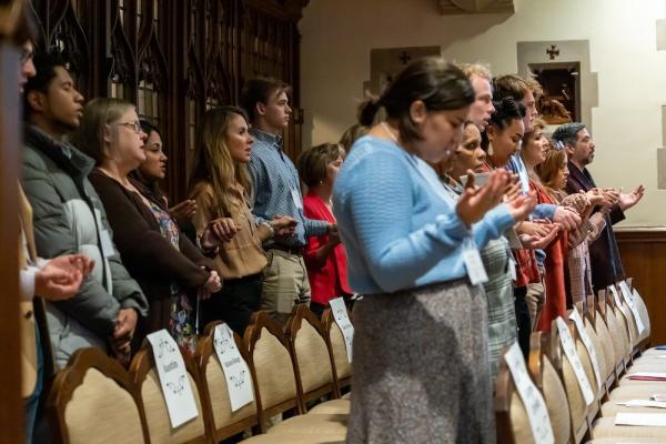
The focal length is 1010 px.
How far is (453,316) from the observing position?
6.30 ft

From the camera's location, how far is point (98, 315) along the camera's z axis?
8.52 feet

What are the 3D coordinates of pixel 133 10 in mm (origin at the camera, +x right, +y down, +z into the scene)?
(-1076, -1142, 5465)

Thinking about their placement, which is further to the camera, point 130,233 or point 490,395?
point 130,233

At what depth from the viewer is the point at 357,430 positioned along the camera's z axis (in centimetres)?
195

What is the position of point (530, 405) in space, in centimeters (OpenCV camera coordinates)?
(39, 36, 198)

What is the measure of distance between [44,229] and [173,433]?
603 mm

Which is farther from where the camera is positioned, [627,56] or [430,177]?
[627,56]

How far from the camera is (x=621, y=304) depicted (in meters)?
5.26

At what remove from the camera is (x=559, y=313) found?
171 inches

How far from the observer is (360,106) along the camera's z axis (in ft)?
7.31

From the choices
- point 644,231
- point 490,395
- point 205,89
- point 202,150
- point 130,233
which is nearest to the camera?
point 490,395

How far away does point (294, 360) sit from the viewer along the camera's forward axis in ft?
11.1

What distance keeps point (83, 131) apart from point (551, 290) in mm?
2189

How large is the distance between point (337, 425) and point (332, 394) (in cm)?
66

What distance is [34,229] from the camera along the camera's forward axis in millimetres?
2531

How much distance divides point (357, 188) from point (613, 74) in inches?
266

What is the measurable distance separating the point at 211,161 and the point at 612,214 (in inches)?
159

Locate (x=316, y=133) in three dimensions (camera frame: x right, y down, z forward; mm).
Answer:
(-133, -727, 8328)

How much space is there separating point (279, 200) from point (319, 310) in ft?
2.25

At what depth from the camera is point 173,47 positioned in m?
5.86

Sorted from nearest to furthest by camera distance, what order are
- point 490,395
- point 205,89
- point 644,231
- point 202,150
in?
point 490,395 < point 202,150 < point 205,89 < point 644,231

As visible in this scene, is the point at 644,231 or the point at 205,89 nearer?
the point at 205,89
